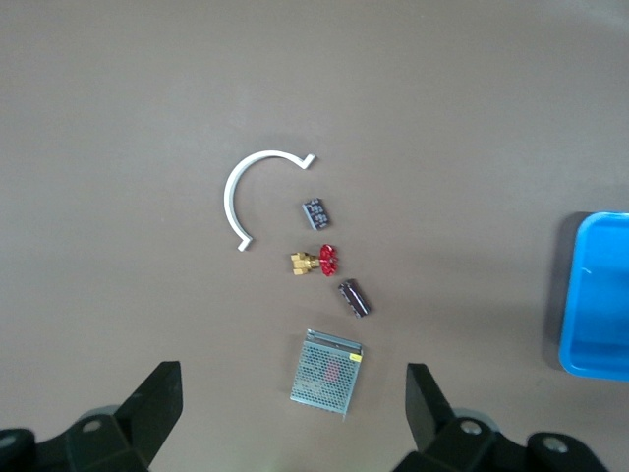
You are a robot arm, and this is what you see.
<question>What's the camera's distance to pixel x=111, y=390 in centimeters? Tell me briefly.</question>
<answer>Somewhere near 72.1 cm.</answer>
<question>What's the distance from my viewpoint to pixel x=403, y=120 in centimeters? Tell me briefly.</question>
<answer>Looks like 61.2 cm.</answer>
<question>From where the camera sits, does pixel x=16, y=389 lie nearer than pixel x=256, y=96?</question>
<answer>No.</answer>
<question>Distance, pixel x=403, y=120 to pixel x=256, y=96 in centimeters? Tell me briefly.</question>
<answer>Close to 24.5 cm.</answer>
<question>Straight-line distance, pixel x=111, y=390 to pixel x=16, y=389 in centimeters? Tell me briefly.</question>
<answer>~19.7 cm</answer>
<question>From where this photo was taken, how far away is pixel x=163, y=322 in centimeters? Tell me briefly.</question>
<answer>Approximately 69.4 cm.</answer>
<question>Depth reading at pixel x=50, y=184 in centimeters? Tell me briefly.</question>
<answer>I'd estimate 68.3 cm.</answer>
